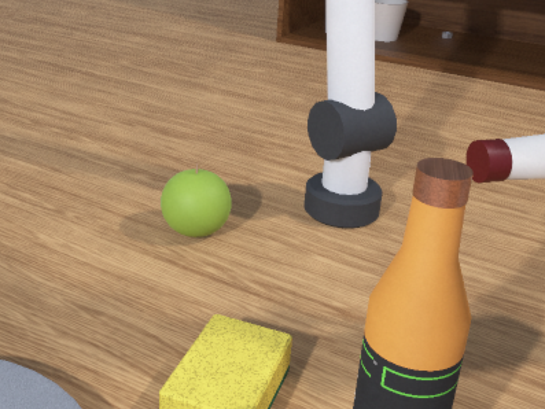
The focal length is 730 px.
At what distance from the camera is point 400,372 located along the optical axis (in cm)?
44.6

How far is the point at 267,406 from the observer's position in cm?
55.2

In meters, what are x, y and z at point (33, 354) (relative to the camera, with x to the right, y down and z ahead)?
(-0.198, 0.125, 0.595)

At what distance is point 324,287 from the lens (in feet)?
2.357

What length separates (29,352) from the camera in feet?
1.960

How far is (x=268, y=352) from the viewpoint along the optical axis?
0.569 m

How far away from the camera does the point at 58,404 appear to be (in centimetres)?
51.8

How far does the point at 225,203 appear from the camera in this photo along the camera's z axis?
76.2cm

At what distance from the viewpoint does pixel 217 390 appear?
0.526 metres

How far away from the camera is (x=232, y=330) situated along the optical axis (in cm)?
58.9
